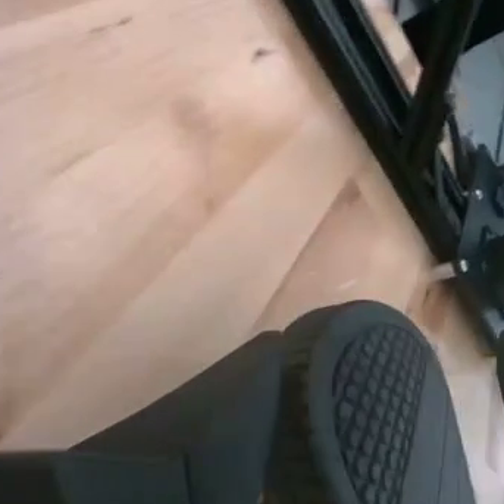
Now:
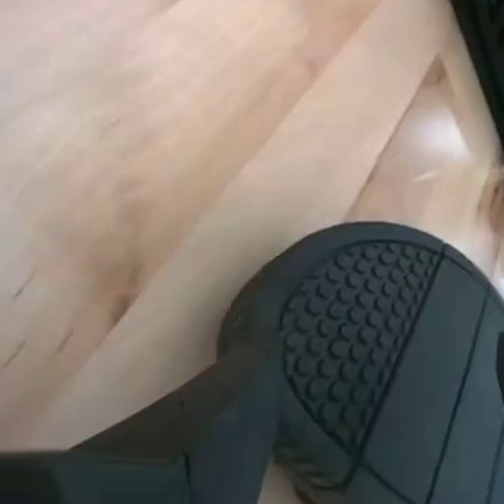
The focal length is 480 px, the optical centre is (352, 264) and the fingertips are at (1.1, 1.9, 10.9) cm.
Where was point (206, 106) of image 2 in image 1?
[94, 251]
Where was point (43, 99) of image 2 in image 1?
out of view
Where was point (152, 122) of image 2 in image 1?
[39, 269]
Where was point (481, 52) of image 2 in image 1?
[395, 169]
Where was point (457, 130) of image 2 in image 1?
[379, 240]
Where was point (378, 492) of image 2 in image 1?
out of view
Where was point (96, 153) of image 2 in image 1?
out of view
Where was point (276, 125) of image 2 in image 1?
[169, 261]
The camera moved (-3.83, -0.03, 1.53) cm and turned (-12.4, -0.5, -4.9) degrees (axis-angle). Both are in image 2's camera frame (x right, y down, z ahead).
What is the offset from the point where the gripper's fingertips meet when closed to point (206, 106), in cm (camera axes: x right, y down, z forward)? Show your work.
In image 1: (94, 251)
Lens distortion: small
Without the rotation = (94, 251) rotated by (12.4, 0.5, 4.9) degrees = (97, 122)
Parallax in x = 97 − 206 = -109 px
Pixels from centre = 97 − 352 = -255 px
Depth = (focal length × move right − pixels from centre × move ahead) / parallax = (480 × (-3.83) − (-255) × 1.53) / (-109) = (-1838.4 − (-390.15)) / (-109) = -1448.25 / (-109) = 13.3 cm
Right of the camera = (x − centre x) × depth / focal length = (206 − 352) × 13.3 / 480 = -4.0 cm
Down from the camera = (y − centre y) × depth / focal length = (106 − 264) × 13.3 / 480 = -4.4 cm
Offset = (right, down, depth) − fingertips = (-4.0, -4.4, 13.3) − (1.1, 1.9, 10.9) = (-5.1, -6.3, 2.4) cm
Would the fingertips close on that exact spot? no
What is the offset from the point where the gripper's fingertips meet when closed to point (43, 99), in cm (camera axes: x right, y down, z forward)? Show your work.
In image 1: out of view, so can't triangulate
Estimated depth ≈ 10.1 cm
Right of the camera = (x − centre x) × depth / focal length = (43 − 352) × 10.1 / 480 = -6.5 cm
Down from the camera = (y − centre y) × depth / focal length = (99 − 264) × 10.1 / 480 = -3.5 cm
Offset = (right, down, depth) − fingertips = (-6.5, -3.5, 10.1) − (1.1, 1.9, 10.9) = (-7.6, -5.4, -0.8) cm
Would the fingertips close on that exact spot? no
